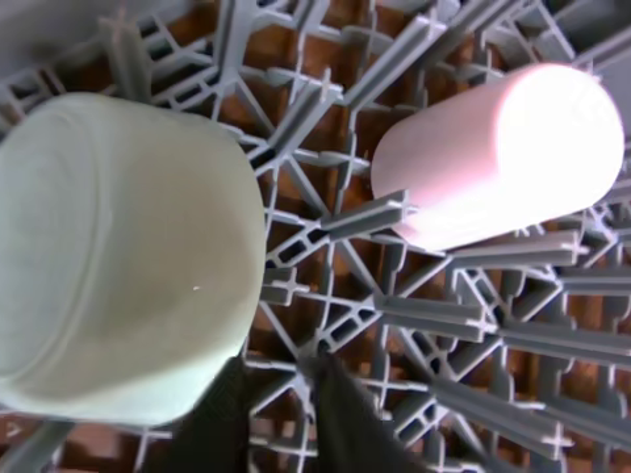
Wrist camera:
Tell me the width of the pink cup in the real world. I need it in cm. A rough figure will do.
6 cm
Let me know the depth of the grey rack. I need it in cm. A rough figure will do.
23 cm
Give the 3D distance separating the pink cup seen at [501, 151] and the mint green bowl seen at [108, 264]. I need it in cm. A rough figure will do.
14 cm
